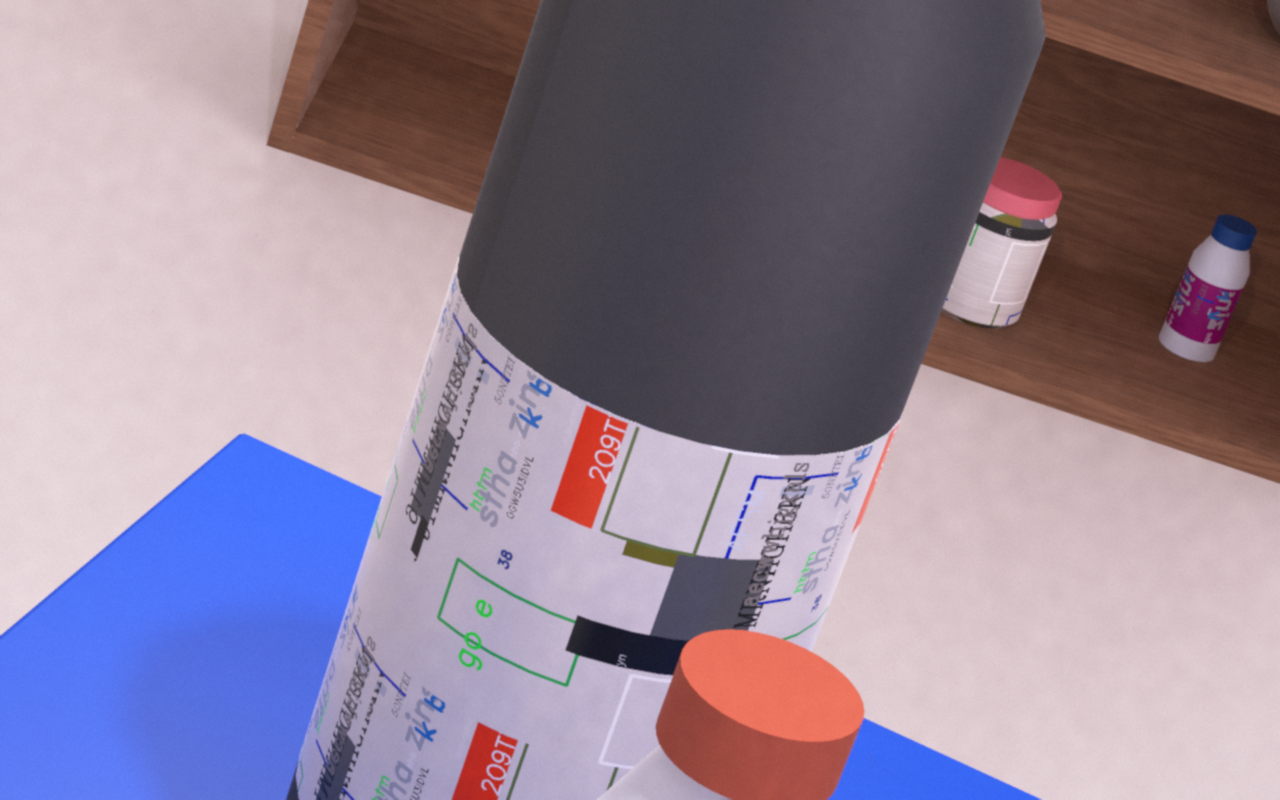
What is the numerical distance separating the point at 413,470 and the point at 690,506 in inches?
2.35

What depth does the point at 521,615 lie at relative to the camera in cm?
72.7

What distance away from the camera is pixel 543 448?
714mm

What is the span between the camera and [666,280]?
2.276 feet

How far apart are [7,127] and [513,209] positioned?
1.977m

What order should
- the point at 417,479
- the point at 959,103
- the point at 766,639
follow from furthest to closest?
the point at 417,479, the point at 959,103, the point at 766,639

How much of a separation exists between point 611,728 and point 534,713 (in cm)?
1.4

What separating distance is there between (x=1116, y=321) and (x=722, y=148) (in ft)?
7.302

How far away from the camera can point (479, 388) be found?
28.42 inches

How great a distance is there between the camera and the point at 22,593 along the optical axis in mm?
2148

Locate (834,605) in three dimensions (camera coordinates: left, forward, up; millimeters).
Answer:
(-118, 2414, -125)

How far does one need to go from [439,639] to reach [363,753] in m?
0.034

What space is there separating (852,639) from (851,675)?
4.3cm

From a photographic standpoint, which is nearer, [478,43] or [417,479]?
[417,479]

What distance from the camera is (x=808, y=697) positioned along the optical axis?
2.023 feet

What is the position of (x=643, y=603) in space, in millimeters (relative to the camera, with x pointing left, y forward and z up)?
(-1, 721, -37)

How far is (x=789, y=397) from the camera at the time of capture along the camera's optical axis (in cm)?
70.6

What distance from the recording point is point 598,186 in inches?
27.34

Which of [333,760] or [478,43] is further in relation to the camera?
[478,43]

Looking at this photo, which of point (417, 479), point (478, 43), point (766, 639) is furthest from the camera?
point (478, 43)

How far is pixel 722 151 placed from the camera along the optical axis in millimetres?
682

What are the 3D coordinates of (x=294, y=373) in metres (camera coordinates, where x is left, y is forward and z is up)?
(0.214, 2.463, 0.016)
